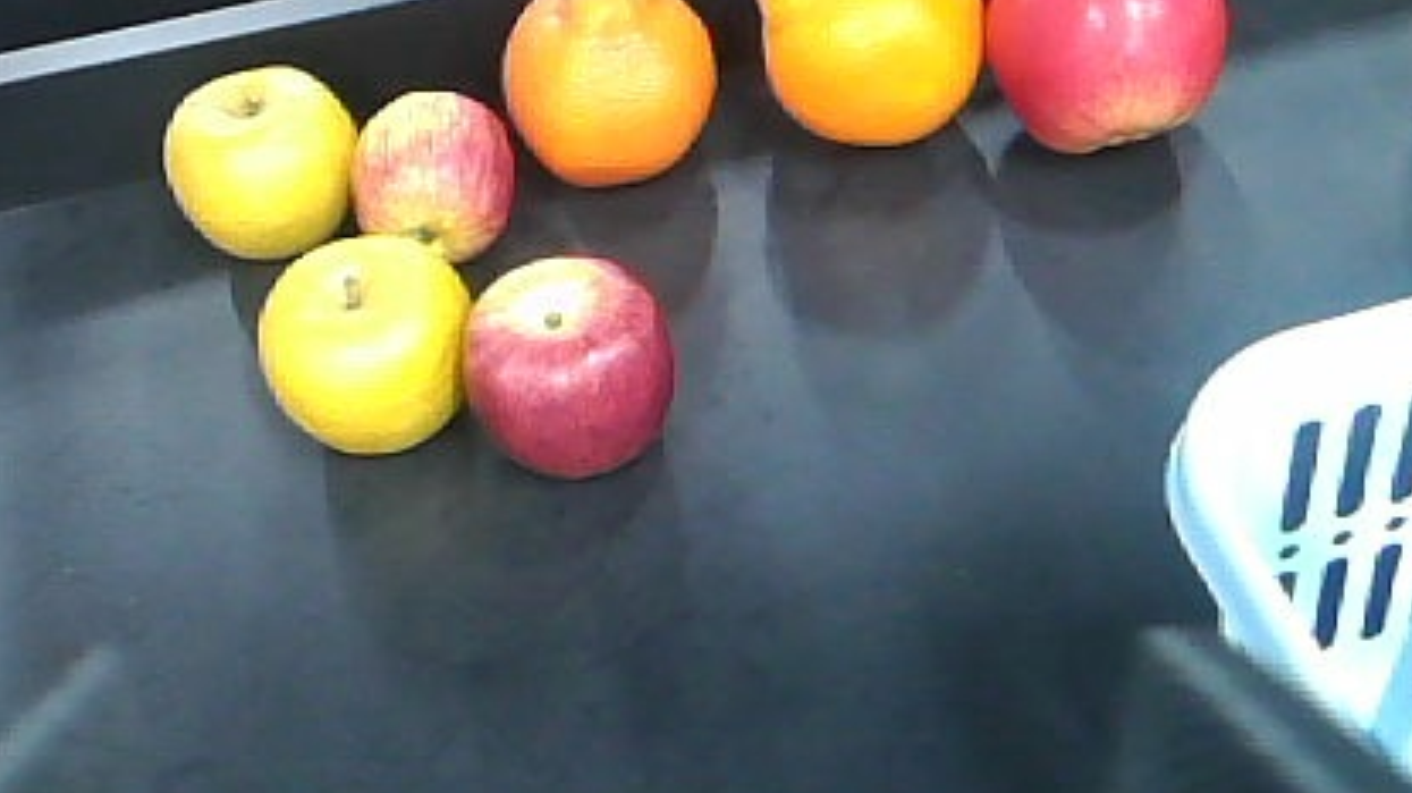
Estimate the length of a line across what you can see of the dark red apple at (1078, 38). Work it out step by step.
Real span: about 9.3 cm
Opposite edges: (987, 60), (1226, 4)
Span in the image = sqrt((1226 - 987)^2 + (60 - 4)^2) = 245 px
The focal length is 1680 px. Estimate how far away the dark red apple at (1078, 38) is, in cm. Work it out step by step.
Distance = focal length * real span / span in the image = 1680 * 9.3 / 245 = 63.8 cm
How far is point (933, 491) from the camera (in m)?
0.602
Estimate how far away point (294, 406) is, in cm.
62.1
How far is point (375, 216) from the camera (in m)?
0.685
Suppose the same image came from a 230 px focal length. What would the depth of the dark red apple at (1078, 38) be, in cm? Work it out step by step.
Distance = focal length * real span / span in the image = 230 * 9.3 / 245 = 8.7 cm
